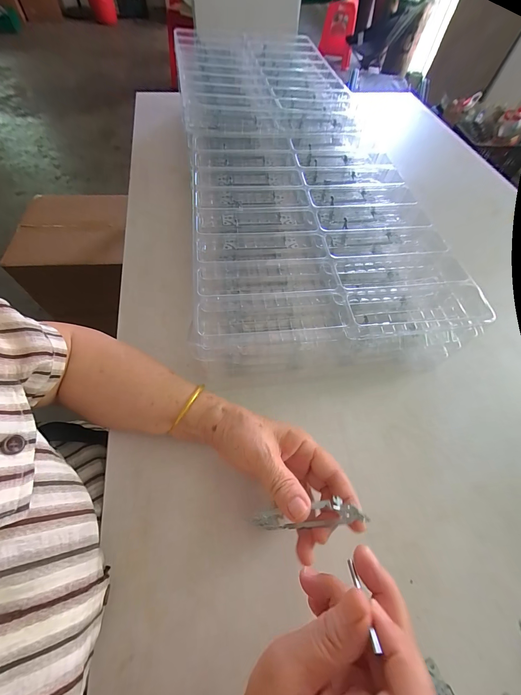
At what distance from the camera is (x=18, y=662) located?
0.15m

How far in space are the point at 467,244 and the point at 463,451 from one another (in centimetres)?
43.6

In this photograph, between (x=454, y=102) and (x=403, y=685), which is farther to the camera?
(x=454, y=102)

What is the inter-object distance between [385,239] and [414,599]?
429mm

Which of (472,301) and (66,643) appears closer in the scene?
(66,643)

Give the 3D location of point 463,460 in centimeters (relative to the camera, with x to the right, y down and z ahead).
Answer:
(25.2, 14.1, 33.8)

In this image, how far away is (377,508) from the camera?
12.07 inches

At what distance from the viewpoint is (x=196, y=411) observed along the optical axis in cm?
28.9

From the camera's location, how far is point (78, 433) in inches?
13.44

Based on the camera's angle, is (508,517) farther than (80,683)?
Yes

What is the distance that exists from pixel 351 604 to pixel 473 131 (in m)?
2.47

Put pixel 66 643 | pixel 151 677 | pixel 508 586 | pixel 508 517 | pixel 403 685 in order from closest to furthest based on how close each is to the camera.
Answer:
pixel 403 685 → pixel 66 643 → pixel 151 677 → pixel 508 586 → pixel 508 517

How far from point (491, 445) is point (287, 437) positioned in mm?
284

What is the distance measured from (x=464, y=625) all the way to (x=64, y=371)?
1.561ft

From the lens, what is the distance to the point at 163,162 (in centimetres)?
64.4

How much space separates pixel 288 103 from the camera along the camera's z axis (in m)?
0.51

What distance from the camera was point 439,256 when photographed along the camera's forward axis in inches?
13.99

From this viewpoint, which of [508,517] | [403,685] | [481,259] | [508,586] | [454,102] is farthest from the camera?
[454,102]

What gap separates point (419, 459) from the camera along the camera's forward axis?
0.34 m

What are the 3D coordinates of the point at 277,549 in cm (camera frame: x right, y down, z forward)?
(1.7, 20.8, 28.1)

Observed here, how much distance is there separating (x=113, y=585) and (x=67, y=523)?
0.12m

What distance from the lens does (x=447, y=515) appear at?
30.5cm

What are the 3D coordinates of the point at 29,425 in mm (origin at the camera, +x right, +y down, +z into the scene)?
(-167, 57, 197)
